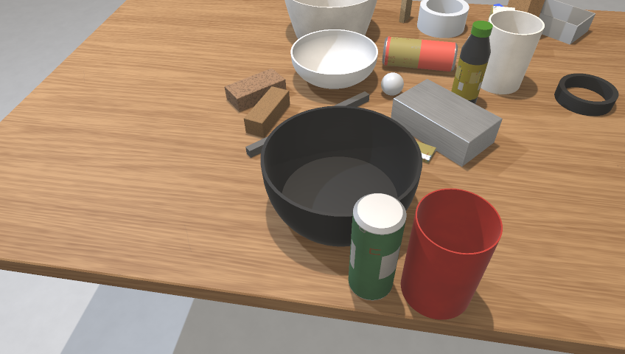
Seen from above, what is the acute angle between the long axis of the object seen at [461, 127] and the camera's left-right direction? approximately 50 degrees
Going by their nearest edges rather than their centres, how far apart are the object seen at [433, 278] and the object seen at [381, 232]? approximately 9 millimeters
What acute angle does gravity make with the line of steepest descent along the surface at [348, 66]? approximately 65 degrees
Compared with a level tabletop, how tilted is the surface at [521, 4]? approximately 90 degrees
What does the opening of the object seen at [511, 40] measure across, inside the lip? approximately 82 millimeters
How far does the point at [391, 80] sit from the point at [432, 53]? approximately 112 millimeters
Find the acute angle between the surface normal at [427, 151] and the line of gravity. approximately 0 degrees
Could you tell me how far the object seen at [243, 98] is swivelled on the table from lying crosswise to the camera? approximately 35 degrees
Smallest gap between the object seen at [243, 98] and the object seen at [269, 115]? approximately 7 millimeters
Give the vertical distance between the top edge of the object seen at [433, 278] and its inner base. approximately 125 millimeters
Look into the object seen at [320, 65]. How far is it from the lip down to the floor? approximately 55 millimeters
